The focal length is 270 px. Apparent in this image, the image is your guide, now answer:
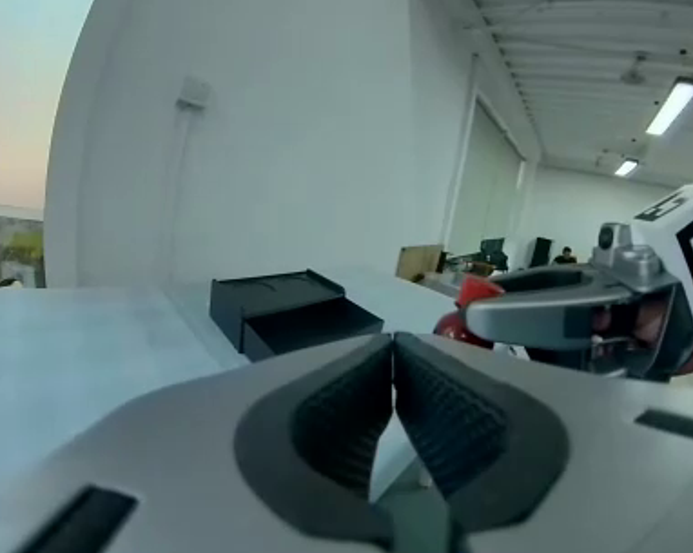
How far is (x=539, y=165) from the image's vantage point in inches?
157.40

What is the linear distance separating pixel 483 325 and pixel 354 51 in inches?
50.43

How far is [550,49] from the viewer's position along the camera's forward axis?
4.581 feet

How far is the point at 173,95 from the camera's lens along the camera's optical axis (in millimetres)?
634

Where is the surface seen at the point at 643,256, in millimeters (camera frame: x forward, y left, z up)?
(108, -173, -1)

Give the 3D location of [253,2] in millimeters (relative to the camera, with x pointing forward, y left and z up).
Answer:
(611, 360, 862)

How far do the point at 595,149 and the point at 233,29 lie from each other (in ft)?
17.131

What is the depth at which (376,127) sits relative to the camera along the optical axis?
1.213 m

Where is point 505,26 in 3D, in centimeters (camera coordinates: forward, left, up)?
(131.4, -120.6, 191.2)

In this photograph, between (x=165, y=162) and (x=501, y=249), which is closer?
(x=165, y=162)

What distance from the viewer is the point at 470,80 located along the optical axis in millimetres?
1681

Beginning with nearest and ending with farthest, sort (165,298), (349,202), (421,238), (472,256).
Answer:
(165,298)
(349,202)
(421,238)
(472,256)

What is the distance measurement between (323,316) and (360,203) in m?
0.849

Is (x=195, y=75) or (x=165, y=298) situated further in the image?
(x=195, y=75)

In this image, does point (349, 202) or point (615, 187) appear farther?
point (615, 187)

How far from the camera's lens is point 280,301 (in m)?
0.538

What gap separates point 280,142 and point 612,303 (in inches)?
41.00

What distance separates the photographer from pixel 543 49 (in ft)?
4.706

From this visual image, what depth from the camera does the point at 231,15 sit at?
60.0 centimetres

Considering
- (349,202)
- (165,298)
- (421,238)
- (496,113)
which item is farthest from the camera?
(496,113)

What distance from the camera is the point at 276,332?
551 mm

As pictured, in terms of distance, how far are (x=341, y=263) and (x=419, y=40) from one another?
1.377 metres

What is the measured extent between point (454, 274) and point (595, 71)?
236.8 cm
